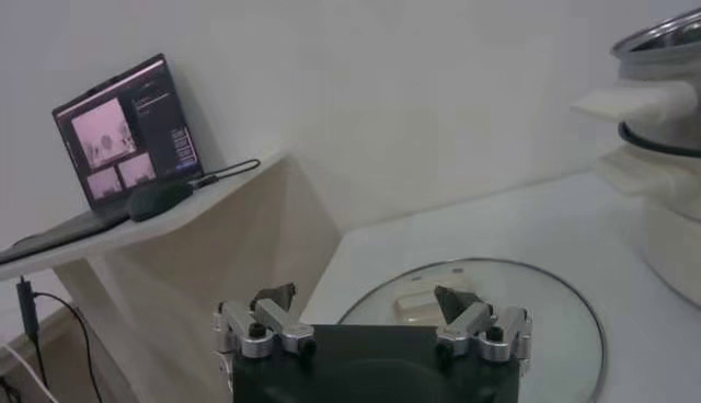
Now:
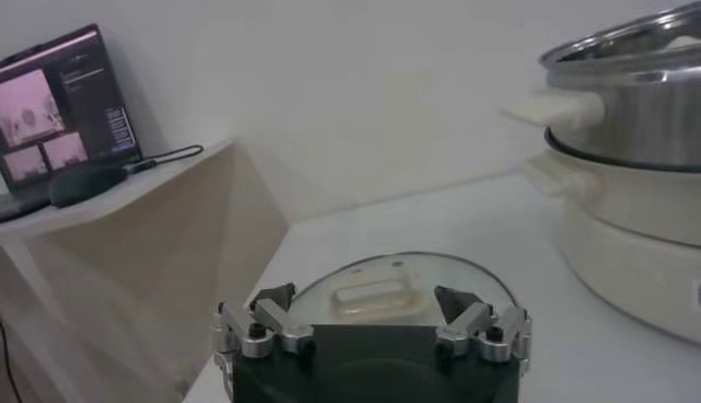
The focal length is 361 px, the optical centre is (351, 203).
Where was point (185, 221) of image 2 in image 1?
[243, 233]
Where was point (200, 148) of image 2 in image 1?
[257, 162]
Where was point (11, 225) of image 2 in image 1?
[97, 239]
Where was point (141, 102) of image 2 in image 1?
[202, 121]
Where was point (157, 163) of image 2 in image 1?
[218, 178]
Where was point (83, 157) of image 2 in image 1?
[152, 175]
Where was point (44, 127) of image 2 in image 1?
[119, 150]
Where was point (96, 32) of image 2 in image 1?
[163, 60]
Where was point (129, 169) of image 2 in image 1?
[194, 184]
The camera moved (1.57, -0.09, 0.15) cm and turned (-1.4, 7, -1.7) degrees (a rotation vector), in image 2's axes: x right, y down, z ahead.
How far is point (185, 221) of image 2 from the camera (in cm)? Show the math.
Match in image 1: (243, 233)
Lens distortion: small
Corrected for the turn = (243, 233) rotated by (1.4, -7, 1.7) degrees = (192, 221)
Shift in x = 192 − 185 = 7 px, too small to triangulate
Depth ≈ 79.2 cm
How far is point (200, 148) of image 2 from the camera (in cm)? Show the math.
Match in image 1: (257, 162)
Lens distortion: small
Corrected for the turn = (257, 162) rotated by (1.4, -7, 1.7) degrees = (209, 148)
Shift in x = 209 − 200 = 9 px, too small to triangulate
Depth ≈ 57.7 cm
